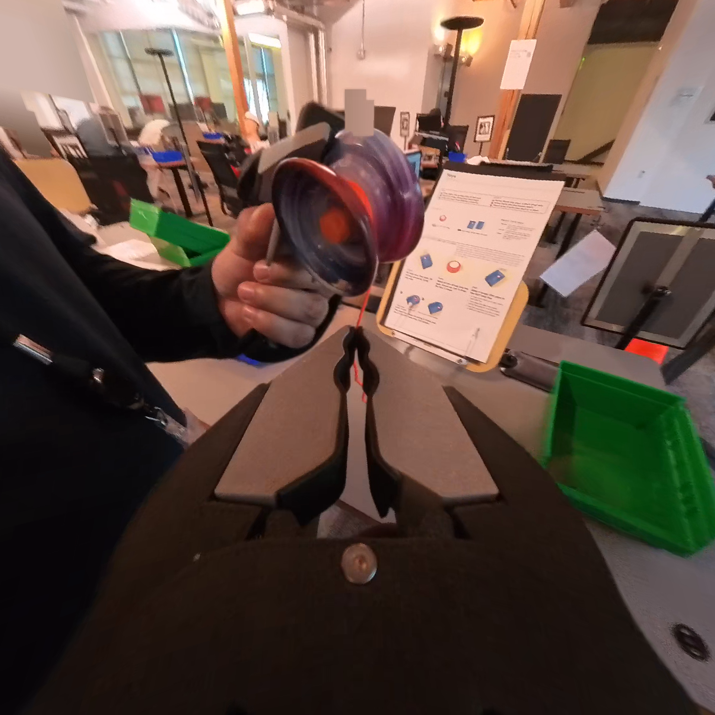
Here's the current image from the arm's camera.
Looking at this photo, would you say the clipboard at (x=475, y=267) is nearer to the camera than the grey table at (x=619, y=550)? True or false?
False

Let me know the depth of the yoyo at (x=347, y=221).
11.0 cm

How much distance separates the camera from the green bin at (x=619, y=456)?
58.4 cm

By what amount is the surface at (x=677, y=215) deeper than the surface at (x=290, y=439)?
475.6 cm

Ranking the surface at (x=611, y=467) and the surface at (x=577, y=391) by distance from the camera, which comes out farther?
The surface at (x=577, y=391)

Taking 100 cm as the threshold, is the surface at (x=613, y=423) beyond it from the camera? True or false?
False

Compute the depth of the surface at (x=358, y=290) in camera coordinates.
12.4 cm

